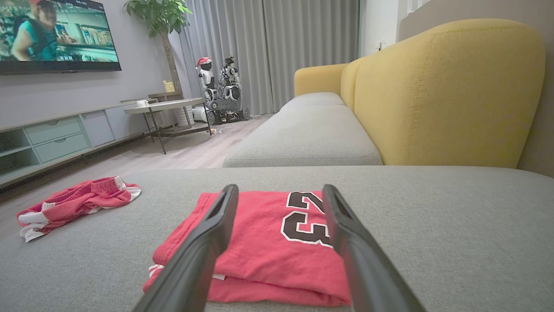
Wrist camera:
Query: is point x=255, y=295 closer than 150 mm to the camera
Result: No.
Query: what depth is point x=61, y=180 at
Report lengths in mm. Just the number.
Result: 1715
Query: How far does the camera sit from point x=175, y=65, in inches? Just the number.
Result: 126.7
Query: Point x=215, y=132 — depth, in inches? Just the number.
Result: 109.8
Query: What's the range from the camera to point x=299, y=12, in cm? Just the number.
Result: 320.6
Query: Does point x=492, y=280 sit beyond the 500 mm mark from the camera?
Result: No.
